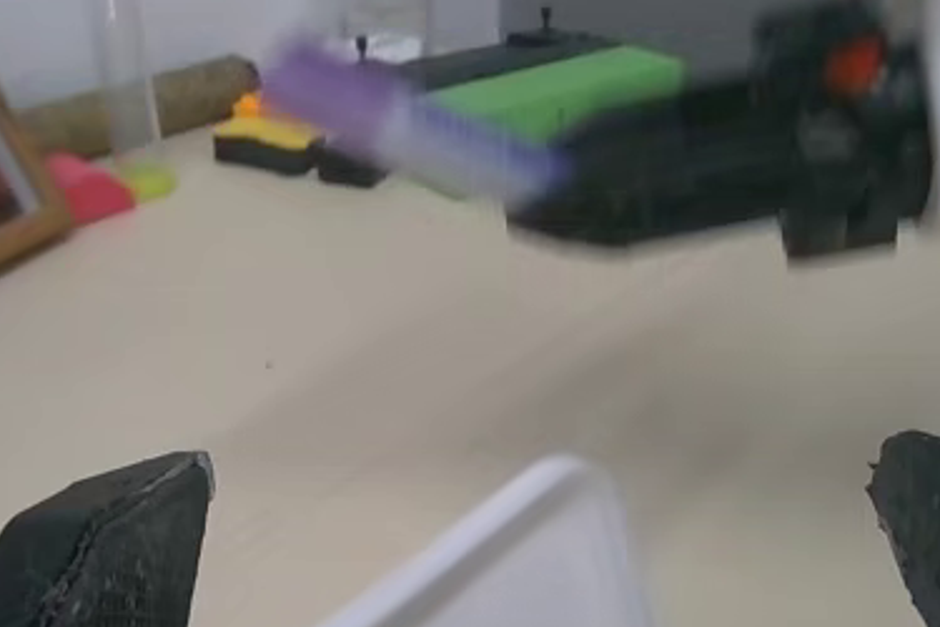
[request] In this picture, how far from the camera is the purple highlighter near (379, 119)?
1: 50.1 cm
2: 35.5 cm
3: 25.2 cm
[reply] 3
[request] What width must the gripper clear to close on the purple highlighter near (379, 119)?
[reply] 2.0 cm
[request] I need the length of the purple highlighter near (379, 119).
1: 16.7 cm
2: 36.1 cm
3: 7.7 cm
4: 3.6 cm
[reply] 3
